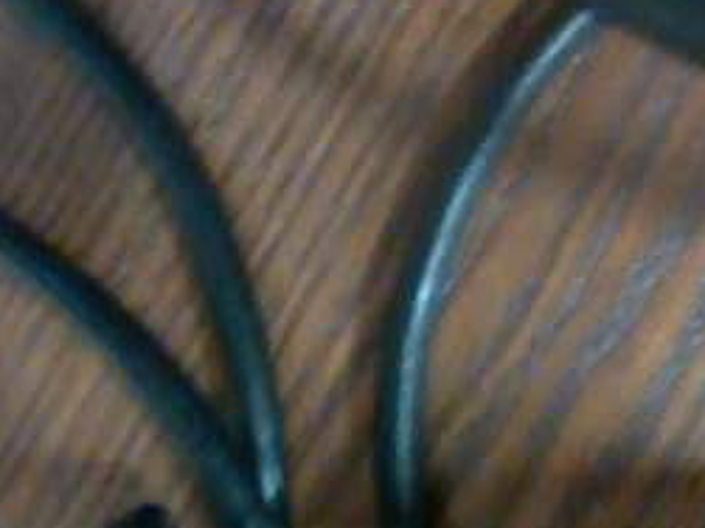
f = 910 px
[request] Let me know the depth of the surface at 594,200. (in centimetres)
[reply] Approximately 9.9 cm.
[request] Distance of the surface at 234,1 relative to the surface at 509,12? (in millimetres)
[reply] Approximately 32 mm.
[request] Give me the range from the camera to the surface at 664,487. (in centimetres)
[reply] About 9.6 cm from the camera.
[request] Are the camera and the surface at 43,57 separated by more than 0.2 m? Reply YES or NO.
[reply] NO.
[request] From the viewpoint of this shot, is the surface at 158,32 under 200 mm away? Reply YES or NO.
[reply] YES.
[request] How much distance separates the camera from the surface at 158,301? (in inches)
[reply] 4.4 in from the camera.
